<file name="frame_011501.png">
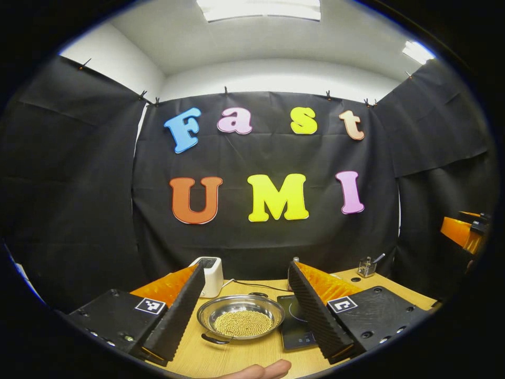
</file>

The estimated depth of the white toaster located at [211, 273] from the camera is 55 cm.
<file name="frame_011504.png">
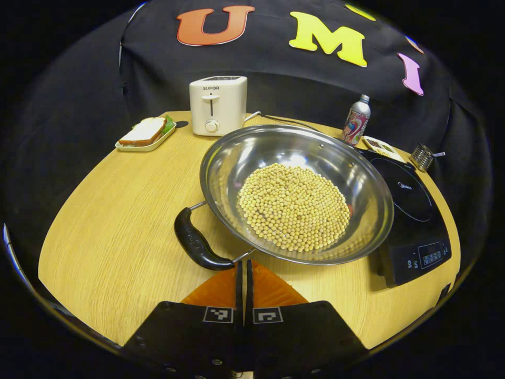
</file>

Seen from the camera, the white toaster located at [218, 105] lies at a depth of 31 cm.
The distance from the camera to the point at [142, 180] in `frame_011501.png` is 89 cm.
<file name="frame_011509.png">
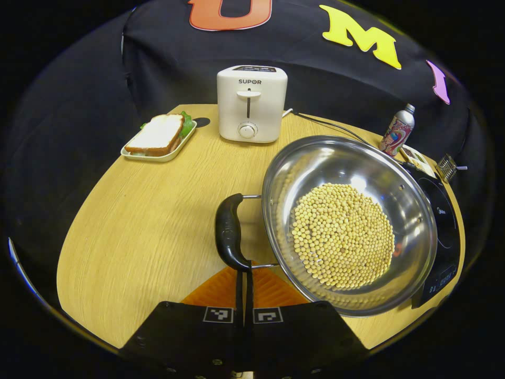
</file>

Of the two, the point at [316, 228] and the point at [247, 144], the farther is the point at [247, 144].
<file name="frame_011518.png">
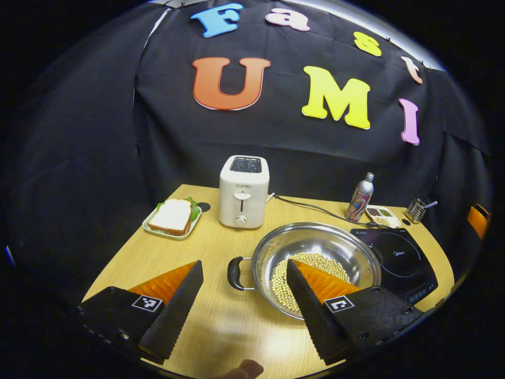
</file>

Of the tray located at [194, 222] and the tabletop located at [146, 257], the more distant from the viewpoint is the tray.
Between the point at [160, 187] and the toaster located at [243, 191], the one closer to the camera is the toaster located at [243, 191].
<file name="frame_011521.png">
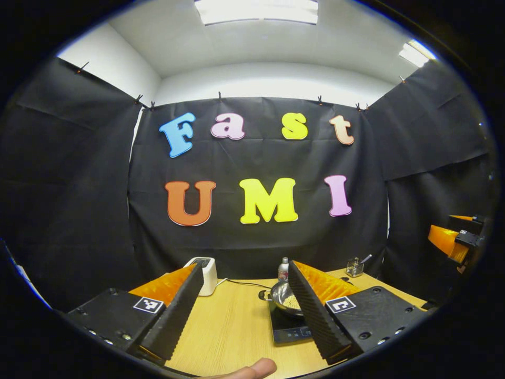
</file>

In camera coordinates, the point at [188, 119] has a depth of 100 cm.
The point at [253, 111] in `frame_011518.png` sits 58 cm from the camera.
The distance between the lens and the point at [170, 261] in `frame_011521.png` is 84 cm.
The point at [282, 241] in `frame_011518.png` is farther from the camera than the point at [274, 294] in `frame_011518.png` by 8 cm.
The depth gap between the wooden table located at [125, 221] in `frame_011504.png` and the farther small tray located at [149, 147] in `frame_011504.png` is 11 cm.
